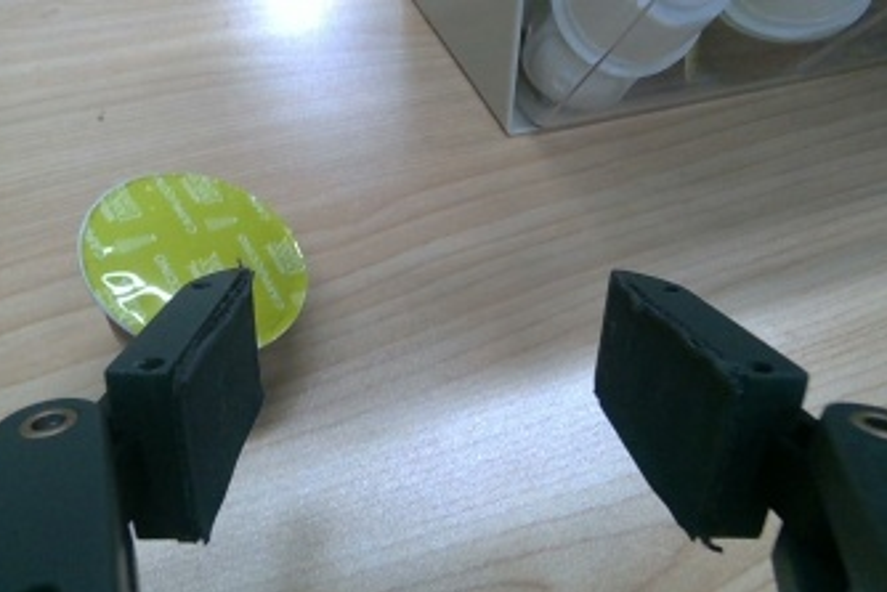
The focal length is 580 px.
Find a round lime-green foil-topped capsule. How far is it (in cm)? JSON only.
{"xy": [176, 226], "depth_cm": 13.9}
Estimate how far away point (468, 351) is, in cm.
16.4
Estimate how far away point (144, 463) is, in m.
0.07
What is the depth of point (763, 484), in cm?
7.5
